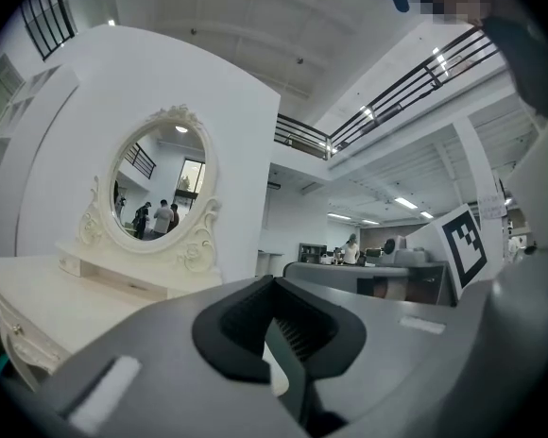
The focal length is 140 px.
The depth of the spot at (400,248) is 4.7 in.
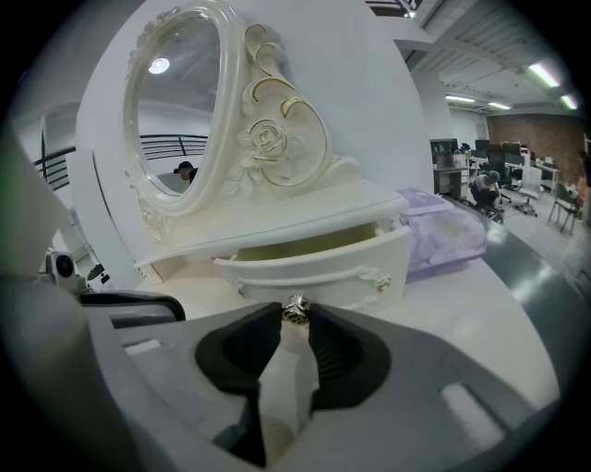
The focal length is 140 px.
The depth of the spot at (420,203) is 4.8 in.
